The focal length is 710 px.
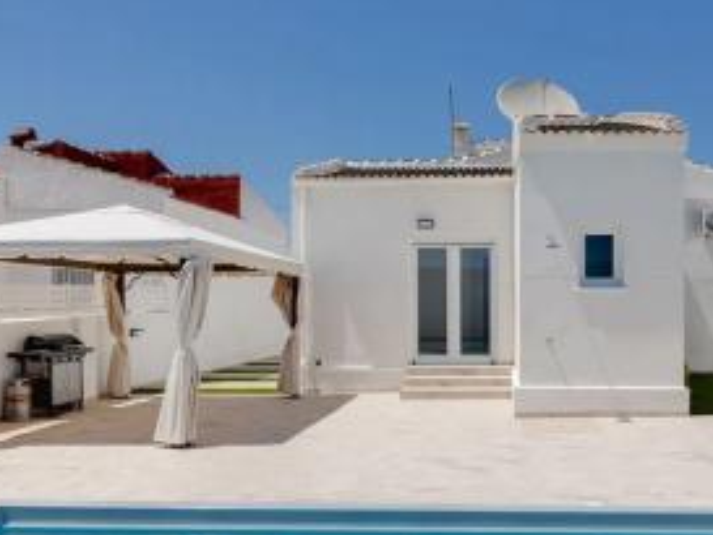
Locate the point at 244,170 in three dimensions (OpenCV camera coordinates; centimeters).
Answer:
(-508, -458, 3467)

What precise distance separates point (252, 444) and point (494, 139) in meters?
18.5

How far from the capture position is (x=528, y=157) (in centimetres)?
1408

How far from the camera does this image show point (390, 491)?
8729 mm

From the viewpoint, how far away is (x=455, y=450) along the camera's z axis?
1101 centimetres

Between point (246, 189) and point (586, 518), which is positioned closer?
point (586, 518)

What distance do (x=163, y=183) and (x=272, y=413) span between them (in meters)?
20.6

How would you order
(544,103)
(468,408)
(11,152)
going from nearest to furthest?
(468,408), (544,103), (11,152)

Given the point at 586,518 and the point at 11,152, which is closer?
the point at 586,518

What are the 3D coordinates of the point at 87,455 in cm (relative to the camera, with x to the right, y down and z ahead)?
(-401, 287, 1167)

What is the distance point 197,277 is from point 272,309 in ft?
61.5

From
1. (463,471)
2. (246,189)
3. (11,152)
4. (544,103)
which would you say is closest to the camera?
(463,471)

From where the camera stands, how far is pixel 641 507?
24.6 feet

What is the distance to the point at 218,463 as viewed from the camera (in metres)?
10.8

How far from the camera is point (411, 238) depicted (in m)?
17.7

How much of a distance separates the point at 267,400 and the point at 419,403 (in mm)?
3635

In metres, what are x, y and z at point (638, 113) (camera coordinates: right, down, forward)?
(6.25, -3.42, 14.79)

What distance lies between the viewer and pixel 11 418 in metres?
15.2

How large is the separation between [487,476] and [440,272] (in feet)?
28.5

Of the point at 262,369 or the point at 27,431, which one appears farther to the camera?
the point at 262,369

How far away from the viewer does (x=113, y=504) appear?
8.72m

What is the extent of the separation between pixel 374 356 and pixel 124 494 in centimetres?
925

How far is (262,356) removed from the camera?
2980 centimetres
